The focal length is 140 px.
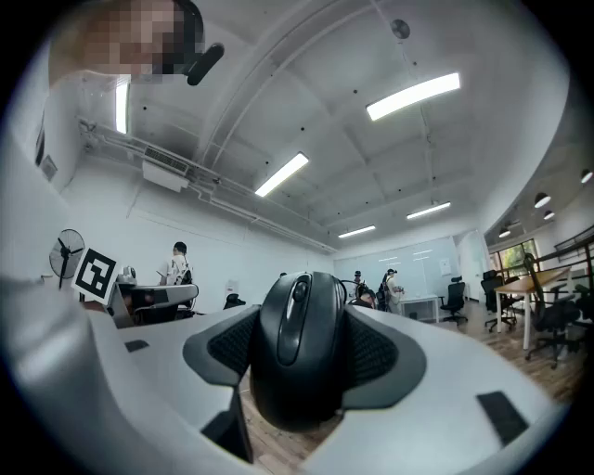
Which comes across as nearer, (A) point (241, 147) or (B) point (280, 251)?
(A) point (241, 147)

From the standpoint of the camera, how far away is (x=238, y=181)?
10.444 ft

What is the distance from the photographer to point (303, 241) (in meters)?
4.934

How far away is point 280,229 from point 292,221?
0.966 metres

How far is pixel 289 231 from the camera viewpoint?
3.844 metres

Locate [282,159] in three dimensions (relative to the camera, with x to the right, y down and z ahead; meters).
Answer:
(-0.377, -1.655, 2.694)

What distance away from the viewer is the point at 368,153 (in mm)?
2566

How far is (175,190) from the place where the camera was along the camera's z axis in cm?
221.7

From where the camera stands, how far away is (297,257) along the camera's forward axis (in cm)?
453.8

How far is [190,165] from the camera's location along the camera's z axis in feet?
7.014

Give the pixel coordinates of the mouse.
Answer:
(299, 358)

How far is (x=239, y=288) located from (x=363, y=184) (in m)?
4.012

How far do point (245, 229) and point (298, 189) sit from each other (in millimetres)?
1783

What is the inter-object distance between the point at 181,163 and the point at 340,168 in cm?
330.8

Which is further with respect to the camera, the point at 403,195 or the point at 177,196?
the point at 403,195

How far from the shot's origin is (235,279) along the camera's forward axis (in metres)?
2.910

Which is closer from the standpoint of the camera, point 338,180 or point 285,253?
point 338,180

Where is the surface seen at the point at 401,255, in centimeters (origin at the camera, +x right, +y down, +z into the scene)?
(324.8, 56.4, 394.3)
